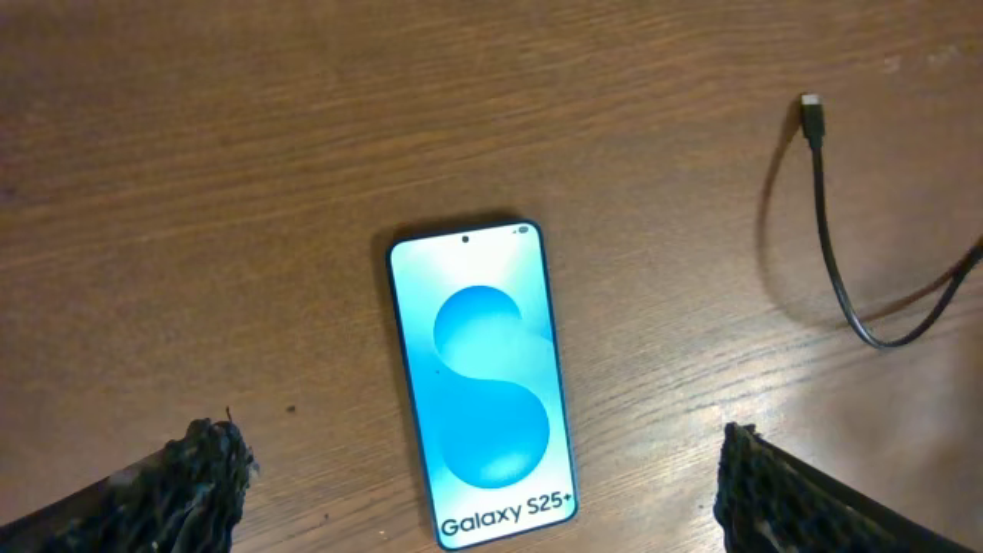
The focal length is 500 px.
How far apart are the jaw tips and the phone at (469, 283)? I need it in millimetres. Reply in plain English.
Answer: 148 millimetres away.
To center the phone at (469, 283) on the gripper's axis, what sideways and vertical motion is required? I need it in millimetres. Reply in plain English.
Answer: Move the gripper 11 millimetres to the left and 36 millimetres down.
